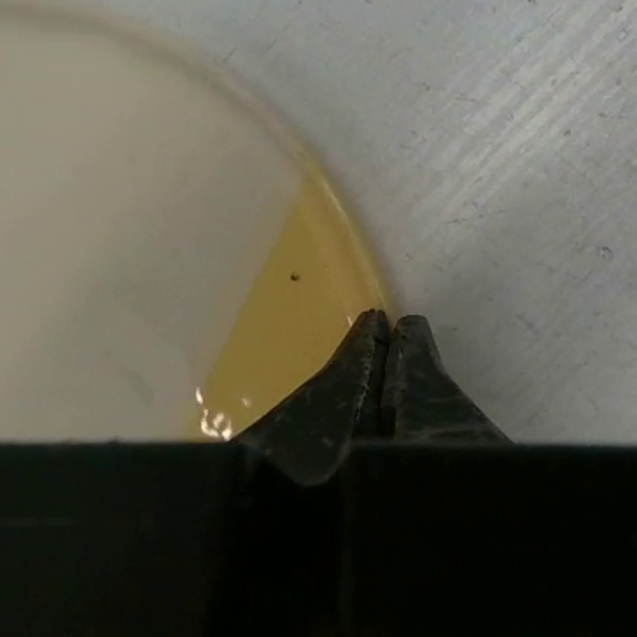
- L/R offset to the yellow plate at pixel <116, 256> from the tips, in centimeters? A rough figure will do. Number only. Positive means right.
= -7
